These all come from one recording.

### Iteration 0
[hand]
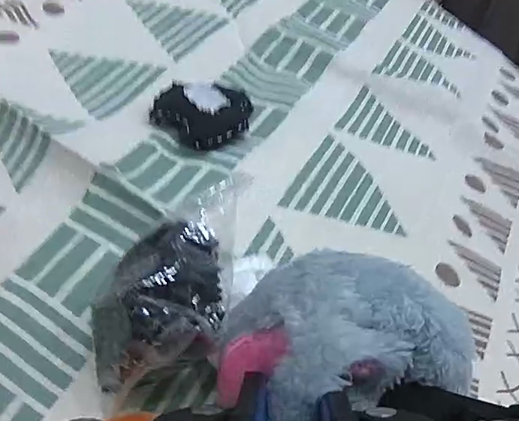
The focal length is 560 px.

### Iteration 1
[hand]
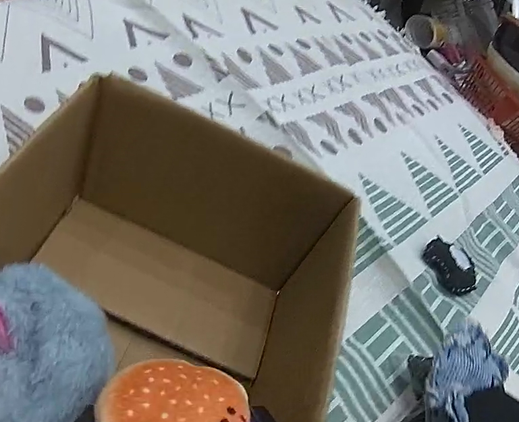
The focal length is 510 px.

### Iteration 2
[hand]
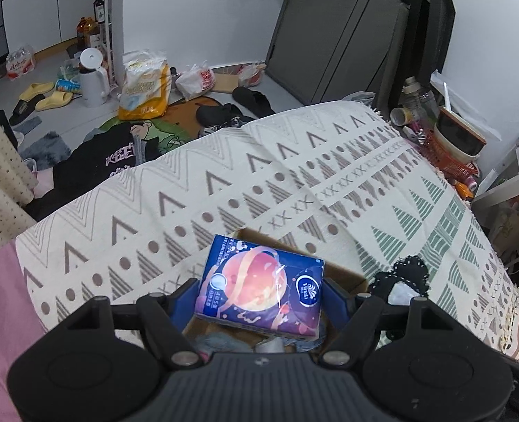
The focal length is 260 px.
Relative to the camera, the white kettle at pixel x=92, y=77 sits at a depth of 35.1 inches.
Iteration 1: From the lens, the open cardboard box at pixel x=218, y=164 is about 10.4 inches away.
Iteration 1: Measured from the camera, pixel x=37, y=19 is 14.7 inches away.
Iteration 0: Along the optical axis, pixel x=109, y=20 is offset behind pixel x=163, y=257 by 6.4 inches.
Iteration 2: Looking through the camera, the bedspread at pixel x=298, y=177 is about 17.3 inches away.
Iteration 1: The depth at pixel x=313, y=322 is 8.7 inches.
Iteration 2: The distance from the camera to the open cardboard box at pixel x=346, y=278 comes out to 10.1 inches.
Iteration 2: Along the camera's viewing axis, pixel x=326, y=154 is 18.9 inches out.
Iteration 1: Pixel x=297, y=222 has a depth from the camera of 10.8 inches.
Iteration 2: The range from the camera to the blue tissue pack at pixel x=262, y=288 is 5.3 inches.
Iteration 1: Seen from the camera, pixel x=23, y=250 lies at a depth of 9.2 inches.
